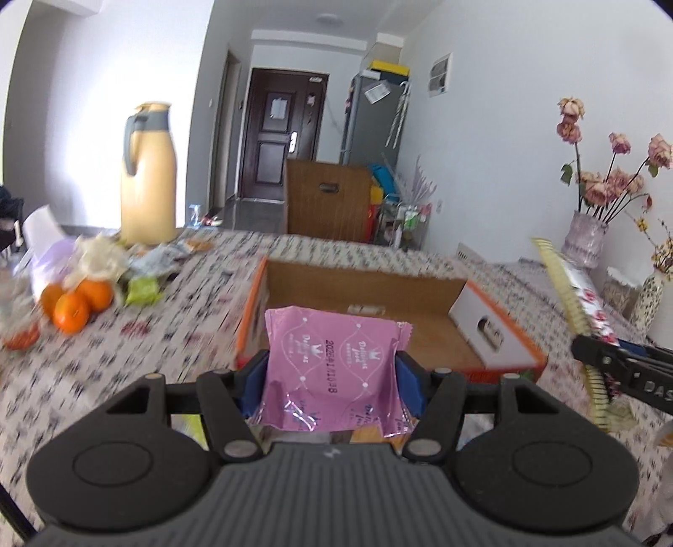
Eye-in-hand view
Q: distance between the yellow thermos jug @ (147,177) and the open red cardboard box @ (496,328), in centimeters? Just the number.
67.7

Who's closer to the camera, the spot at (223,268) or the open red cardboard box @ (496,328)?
open red cardboard box @ (496,328)

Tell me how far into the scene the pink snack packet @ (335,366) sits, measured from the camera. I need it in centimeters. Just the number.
13.9

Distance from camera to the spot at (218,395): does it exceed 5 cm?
yes

